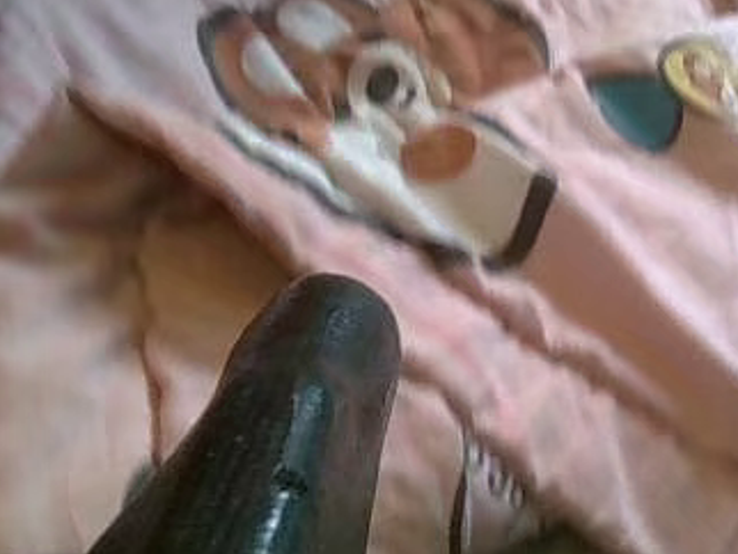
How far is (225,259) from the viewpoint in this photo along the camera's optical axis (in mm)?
300

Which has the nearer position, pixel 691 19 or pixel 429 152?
pixel 429 152

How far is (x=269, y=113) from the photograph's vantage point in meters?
0.412

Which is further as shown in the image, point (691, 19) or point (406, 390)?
point (691, 19)

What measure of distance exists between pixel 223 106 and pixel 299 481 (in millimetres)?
344

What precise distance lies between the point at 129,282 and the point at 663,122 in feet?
0.821

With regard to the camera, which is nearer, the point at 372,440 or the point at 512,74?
the point at 372,440

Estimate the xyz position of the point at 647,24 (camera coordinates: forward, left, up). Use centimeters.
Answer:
(50.8, -15.7, 14.4)

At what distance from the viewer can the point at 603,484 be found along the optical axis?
30.1 centimetres

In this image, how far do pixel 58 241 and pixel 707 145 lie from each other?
27.3 cm

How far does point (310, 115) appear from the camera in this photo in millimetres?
425

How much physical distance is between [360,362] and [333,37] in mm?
434

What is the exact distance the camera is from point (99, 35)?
396mm

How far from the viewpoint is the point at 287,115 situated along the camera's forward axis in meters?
0.416

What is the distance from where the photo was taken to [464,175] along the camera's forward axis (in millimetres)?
366

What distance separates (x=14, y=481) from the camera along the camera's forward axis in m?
0.243

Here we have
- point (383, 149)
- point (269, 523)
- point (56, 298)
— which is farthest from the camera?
point (383, 149)

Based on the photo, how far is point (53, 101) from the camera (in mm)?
302

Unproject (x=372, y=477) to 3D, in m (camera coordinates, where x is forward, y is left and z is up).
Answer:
(0.098, 0.000, -0.021)

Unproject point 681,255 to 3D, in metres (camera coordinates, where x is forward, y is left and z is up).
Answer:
(0.358, -0.125, 0.009)

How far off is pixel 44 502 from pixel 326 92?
0.259 meters

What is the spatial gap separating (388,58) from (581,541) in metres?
0.277

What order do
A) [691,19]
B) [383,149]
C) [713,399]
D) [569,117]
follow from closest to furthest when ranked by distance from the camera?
[713,399] → [383,149] → [569,117] → [691,19]
